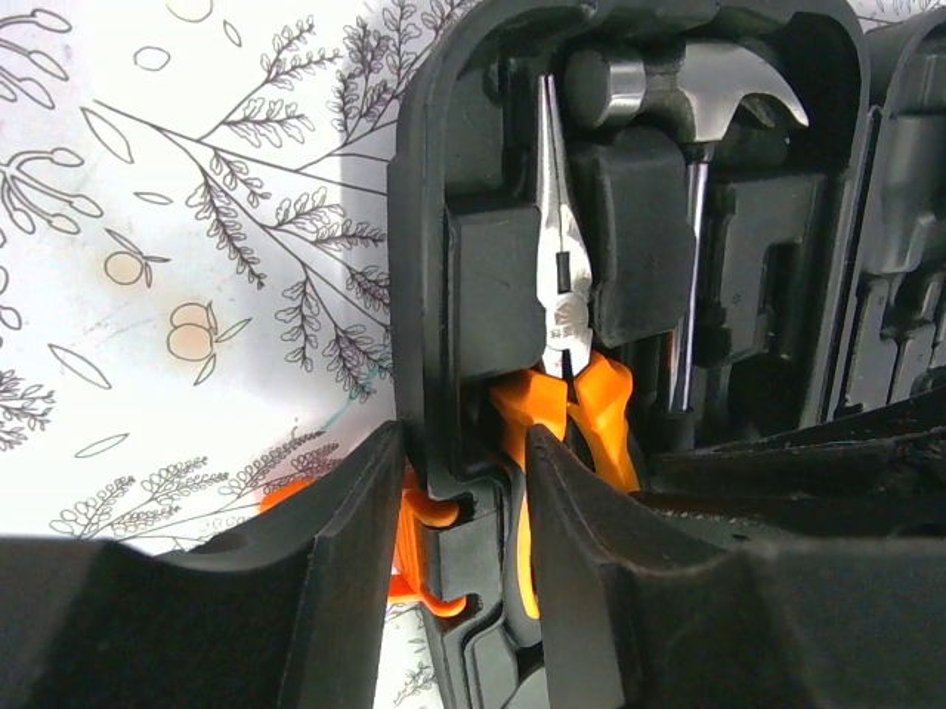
Measuring distance in pixels from the image's bottom edge, which of the orange-and-black-handled pliers located at x=577, y=384 or the hammer located at x=695, y=84 is farther? -> the hammer
Treating the picture as a map oriented with north at the top, which is further south: the hammer located at x=695, y=84 or the orange-and-black-handled pliers located at x=577, y=384? -> the orange-and-black-handled pliers
Which way should a virtual pan shift the view, left or right, so that the tool case located at x=822, y=250 drifts toward the edge? -> left
Assuming grippers parked at each side edge of the image and the closer one picks things up, will the right gripper pick up the hammer located at x=695, y=84? -> yes
